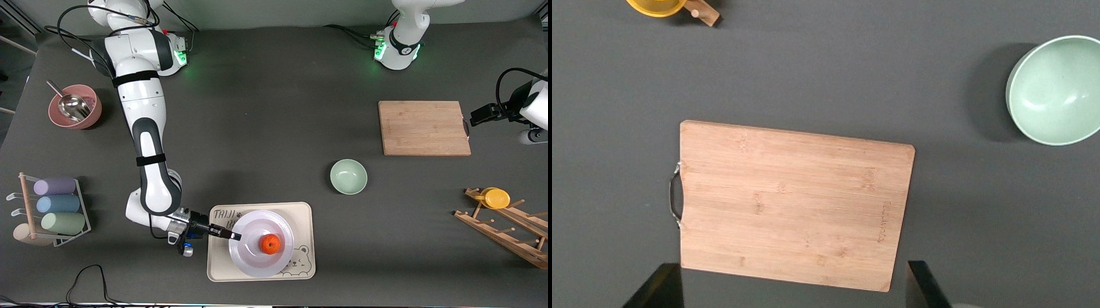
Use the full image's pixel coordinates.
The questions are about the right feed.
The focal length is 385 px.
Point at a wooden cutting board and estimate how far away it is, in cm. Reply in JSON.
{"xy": [792, 203], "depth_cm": 56.1}
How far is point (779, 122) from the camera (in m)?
0.541
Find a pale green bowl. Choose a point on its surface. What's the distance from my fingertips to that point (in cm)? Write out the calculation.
Where the fingertips would meet: at (794, 286), depth ≈ 16.4 cm
Pale green bowl: at (1065, 90), depth ≈ 50.2 cm
Ahead = object depth - fingertip depth = 50.2 - 16.4 = 33.8 cm
Right of the fingertips ≈ 33.5 cm
Down from the fingertips ≈ -13.0 cm
Distance = √(ahead² + right² + down²) = √(33.8² + 33.5² + (-13.0)²) = 49.3 cm
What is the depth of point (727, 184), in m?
0.557
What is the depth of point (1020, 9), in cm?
48.8
